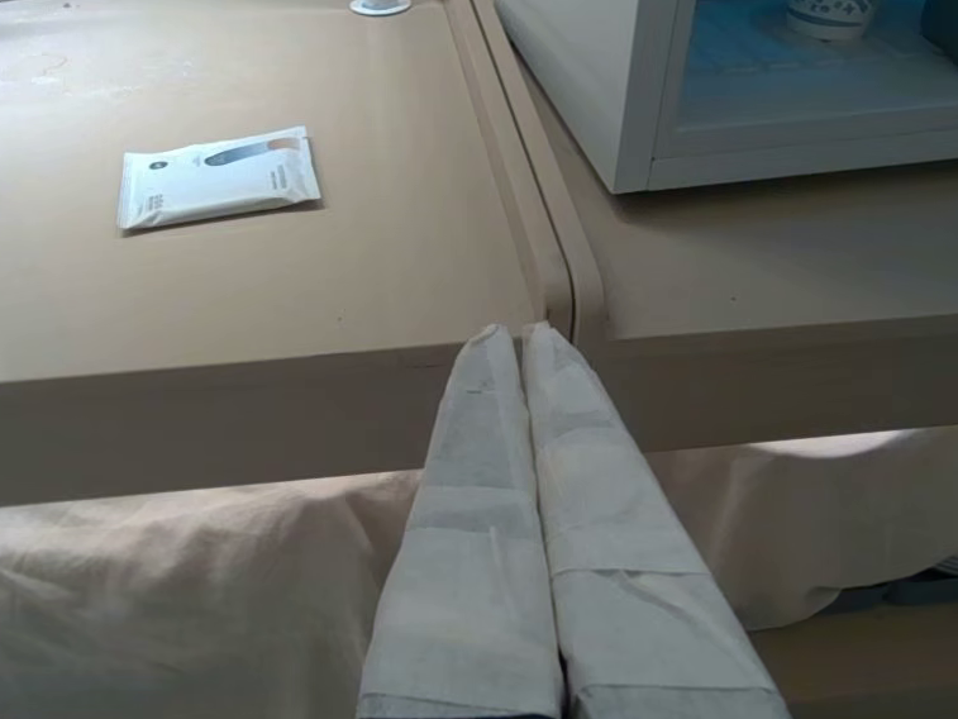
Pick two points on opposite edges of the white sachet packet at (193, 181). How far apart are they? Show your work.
Actual size ≈ 12.3 cm
Opposite edges: (121, 193), (311, 164)
Size in pixels = √((311 − 121)² + (193 − 164)²) = 192 px
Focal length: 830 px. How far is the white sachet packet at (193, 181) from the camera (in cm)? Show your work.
Depth = focal length × actual size ÷ size in pixels = 830 × 12.3 ÷ 192 = 53.2 cm
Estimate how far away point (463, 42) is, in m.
0.650
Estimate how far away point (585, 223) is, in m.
0.498
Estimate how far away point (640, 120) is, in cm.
46.3
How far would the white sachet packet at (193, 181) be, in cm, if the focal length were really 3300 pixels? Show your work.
Depth = focal length × actual size ÷ size in pixels = 3300 × 12.3 ÷ 192 = 211.4 cm
